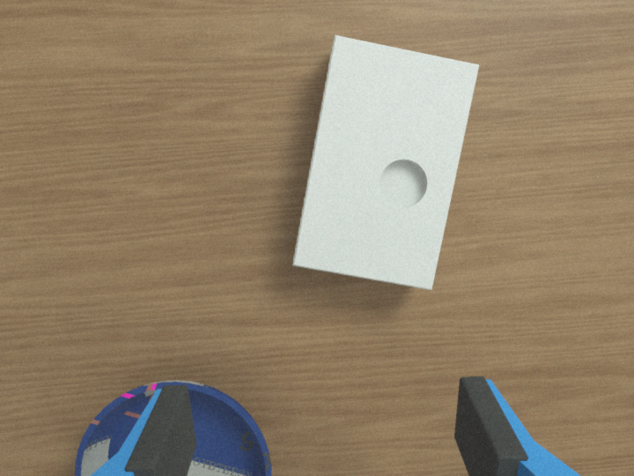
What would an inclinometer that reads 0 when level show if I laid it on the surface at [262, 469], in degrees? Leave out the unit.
66
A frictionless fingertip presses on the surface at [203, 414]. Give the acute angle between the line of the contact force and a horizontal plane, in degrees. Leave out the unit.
90
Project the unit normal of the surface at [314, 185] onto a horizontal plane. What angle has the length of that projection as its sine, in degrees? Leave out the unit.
0
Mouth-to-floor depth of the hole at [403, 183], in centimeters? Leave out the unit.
0.4
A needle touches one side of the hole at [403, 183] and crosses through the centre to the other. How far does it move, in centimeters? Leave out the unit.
1.7
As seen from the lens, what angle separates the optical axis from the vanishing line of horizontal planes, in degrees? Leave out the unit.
84
